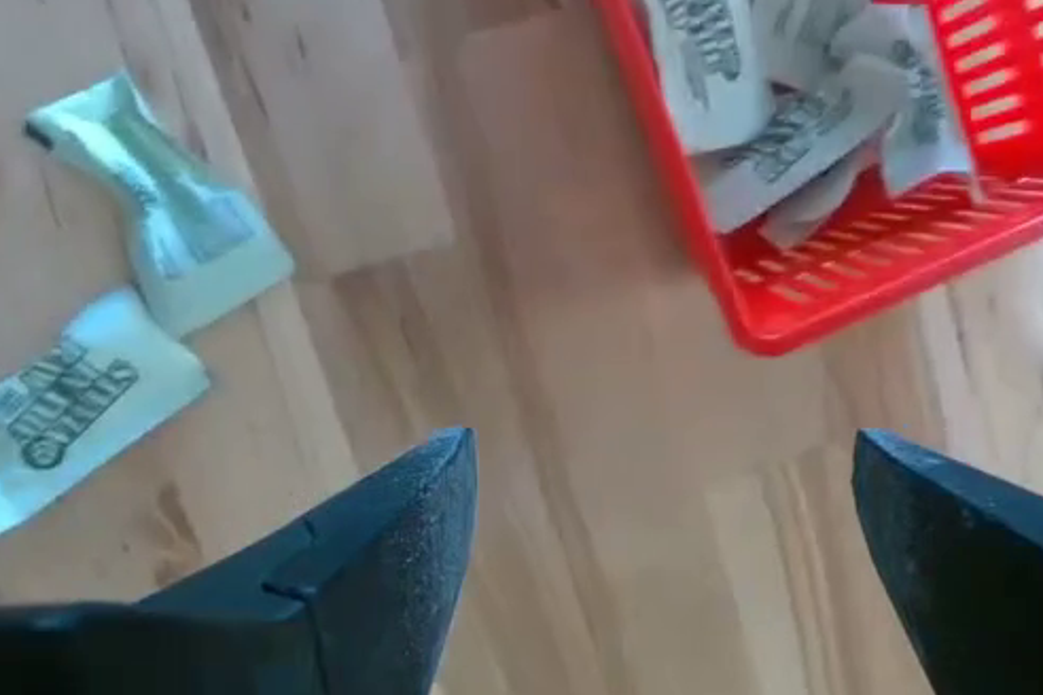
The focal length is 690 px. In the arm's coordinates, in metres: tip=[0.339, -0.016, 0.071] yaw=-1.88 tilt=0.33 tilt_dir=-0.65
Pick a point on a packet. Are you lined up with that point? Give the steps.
Packet: pixel (26, 437)
Going straight down, the gripper lands at: (610, 389)
Error right in the image ≈ -0.146 m
Error up in the image ≈ -0.010 m
Image right, in the arm's axes = (cos(yaw), sin(yaw)) = (cos(-1.88), sin(-1.88)) = (-0.304, -0.953)
Image up, in the arm's axes = (-sin(yaw), cos(yaw)) = (0.953, -0.304)
Move = error right * image right + error up * image up = -0.146 * (-0.304, -0.953) + (-0.010) * (0.953, -0.304) = (0.035, 0.142) m
Target = tip + move = (0.339, -0.016) + (0.035, 0.142) = (0.374, 0.126) m
Length of the move = sqrt(0.035^2 + 0.142^2) = 0.146 m
Lined up (within 0.02 m)? 0.146 >= 0.02, so no
